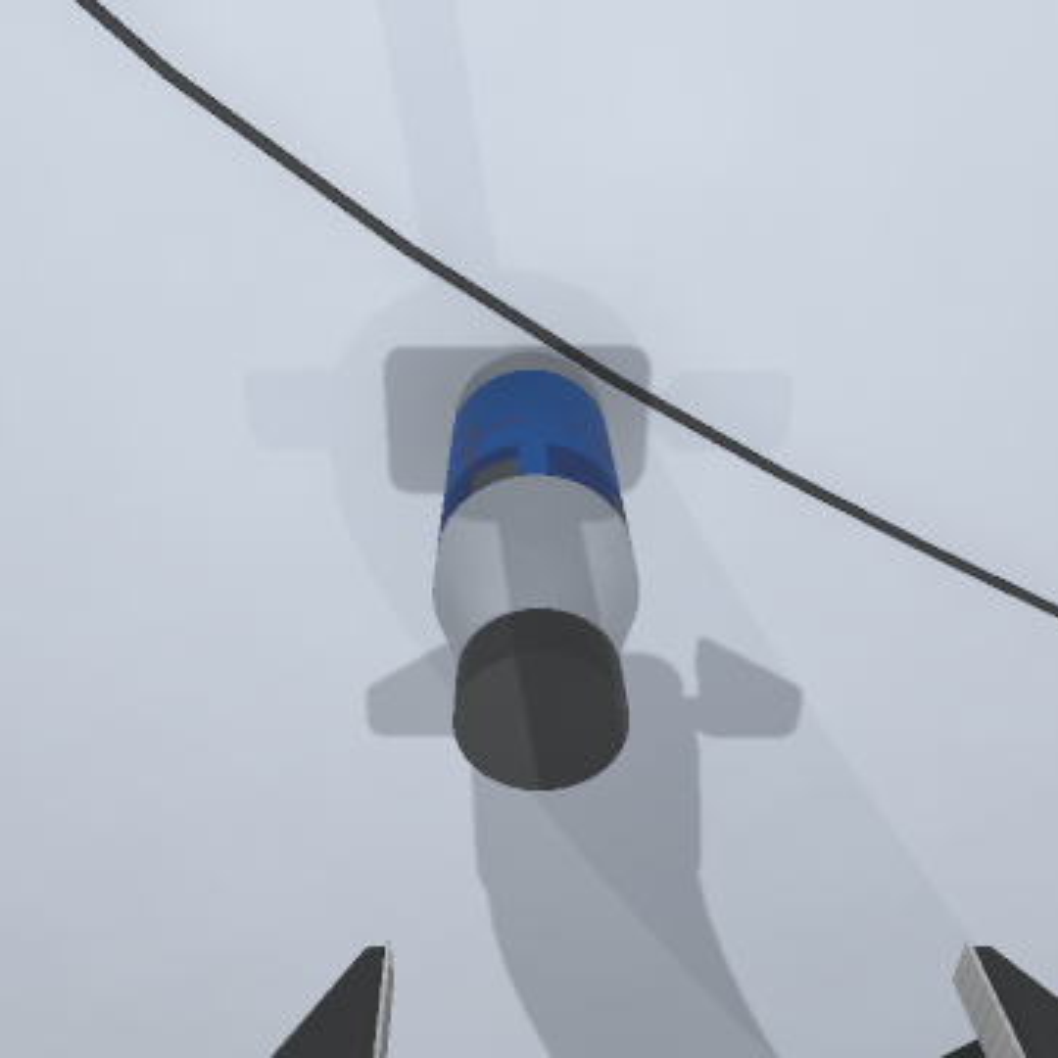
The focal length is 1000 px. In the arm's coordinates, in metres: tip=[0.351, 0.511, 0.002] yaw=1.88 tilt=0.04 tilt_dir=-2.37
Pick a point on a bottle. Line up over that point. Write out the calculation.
Bottle: pixel (536, 577)
Where the gripper would land: (614, 599)
Error right in the image: about -0.015 m
Error up in the image: about 0.008 m
Image right, in the arm's axes = (cos(yaw), sin(yaw)) = (cos(1.88), sin(1.88)) = (-0.304, 0.953)
Image up, in the arm's axes = (-sin(yaw), cos(yaw)) = (-0.953, -0.304)
Move = error right * image right + error up * image up = -0.015 * (-0.304, 0.953) + 0.008 * (-0.953, -0.304) = (-0.003, -0.017) m
Goal = tip + move = (0.351, 0.511) + (-0.003, -0.017) = (0.348, 0.494) m
Distance to move = sqrt((-0.003)^2 + (-0.017)^2) = 0.017 m
Lined up before moving (within 0.02 m)? 0.017 < 0.02, so yes
